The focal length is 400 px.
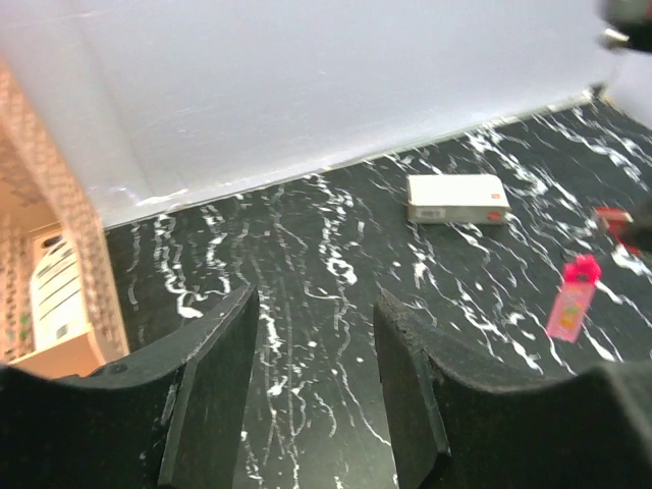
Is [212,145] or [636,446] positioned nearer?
[636,446]

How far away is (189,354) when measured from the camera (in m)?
0.08

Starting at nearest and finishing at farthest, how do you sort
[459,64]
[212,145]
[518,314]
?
[518,314]
[212,145]
[459,64]

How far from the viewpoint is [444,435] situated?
0.07 m

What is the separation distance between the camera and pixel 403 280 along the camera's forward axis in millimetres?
439

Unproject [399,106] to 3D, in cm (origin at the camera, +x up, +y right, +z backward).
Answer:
(20.8, 12.0, -59.0)

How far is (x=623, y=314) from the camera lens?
39.4cm

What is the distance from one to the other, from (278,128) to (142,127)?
0.17m

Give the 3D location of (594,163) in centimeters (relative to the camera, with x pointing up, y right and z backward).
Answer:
(11.8, 38.9, -55.6)

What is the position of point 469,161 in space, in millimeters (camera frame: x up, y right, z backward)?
(124, 218, -576)

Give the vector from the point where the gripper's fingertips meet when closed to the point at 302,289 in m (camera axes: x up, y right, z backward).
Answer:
(-0.028, -0.016, -0.289)

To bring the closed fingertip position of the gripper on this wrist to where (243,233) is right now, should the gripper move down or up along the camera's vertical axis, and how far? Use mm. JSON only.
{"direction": "up", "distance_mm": 36}

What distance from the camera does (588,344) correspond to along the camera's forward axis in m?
0.38

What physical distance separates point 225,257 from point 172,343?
1.294ft

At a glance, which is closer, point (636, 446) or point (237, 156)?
point (636, 446)

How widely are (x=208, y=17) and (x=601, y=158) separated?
1.817 ft

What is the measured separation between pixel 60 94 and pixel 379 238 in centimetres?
39.3

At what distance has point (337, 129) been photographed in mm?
578

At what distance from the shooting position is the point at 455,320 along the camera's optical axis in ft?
1.32

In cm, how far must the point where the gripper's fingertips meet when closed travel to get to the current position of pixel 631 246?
17.6

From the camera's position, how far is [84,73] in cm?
42.8

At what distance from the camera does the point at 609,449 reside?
3.4 cm

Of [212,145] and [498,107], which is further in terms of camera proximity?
[498,107]

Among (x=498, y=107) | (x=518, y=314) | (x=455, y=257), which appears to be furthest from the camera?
(x=498, y=107)

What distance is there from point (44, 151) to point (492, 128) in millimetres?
606

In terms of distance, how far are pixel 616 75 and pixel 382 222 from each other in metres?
0.55

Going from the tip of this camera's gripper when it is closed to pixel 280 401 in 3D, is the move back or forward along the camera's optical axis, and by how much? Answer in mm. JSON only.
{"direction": "forward", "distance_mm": 207}
